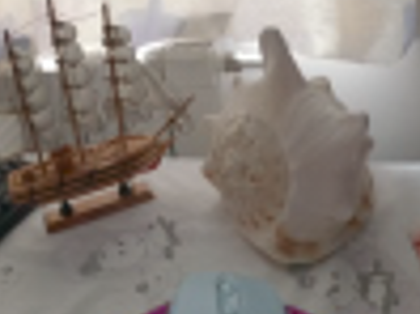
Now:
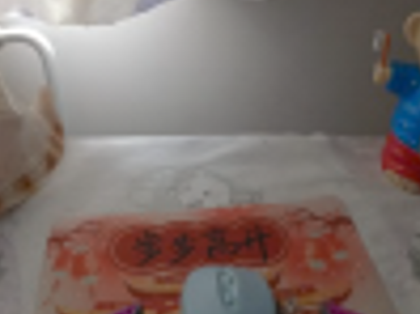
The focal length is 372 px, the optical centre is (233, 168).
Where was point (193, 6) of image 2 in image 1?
[418, 52]
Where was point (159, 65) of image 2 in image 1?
[385, 101]
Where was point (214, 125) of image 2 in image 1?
out of view
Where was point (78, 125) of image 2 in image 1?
hidden
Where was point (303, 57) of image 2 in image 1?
out of view
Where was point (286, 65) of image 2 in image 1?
out of view
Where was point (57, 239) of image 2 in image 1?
out of view
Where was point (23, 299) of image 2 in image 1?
out of view
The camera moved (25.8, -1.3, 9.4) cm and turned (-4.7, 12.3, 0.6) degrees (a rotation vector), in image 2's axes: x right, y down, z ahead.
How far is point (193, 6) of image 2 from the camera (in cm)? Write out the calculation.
Same point in image 1: (418, 52)
Lens distortion: too large to triangulate
Depth by eye ≈ 52.5 cm
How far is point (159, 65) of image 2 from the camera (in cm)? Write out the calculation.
Same point in image 1: (385, 101)
Lens distortion: too large to triangulate
Depth by eye ≈ 58.0 cm
